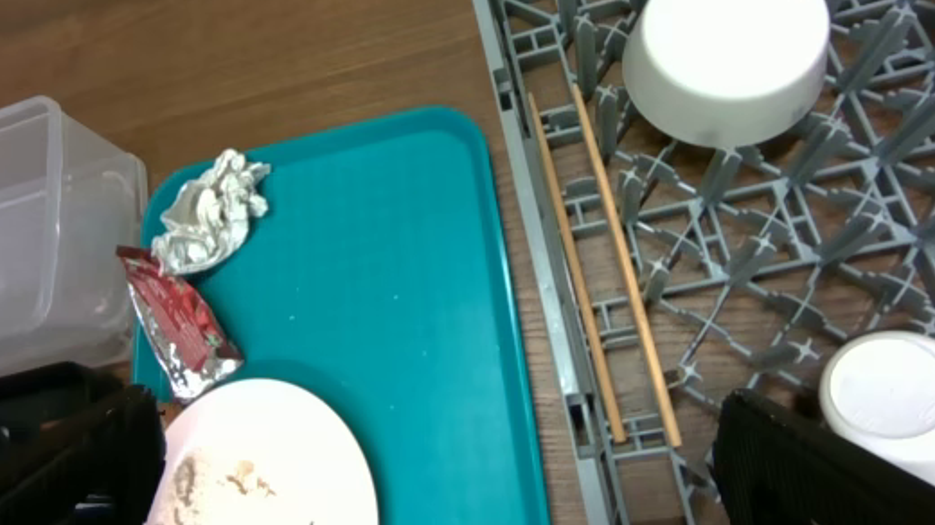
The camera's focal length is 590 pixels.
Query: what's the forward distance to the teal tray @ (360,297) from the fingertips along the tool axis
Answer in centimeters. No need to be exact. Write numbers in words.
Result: twenty-nine centimetres
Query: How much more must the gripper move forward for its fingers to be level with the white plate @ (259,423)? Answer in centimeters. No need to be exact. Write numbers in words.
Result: twenty-four centimetres
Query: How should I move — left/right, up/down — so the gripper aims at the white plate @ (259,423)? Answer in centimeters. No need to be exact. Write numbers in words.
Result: thirteen centimetres left and twenty-four centimetres down
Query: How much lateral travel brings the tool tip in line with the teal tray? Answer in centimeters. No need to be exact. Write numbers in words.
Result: six centimetres left
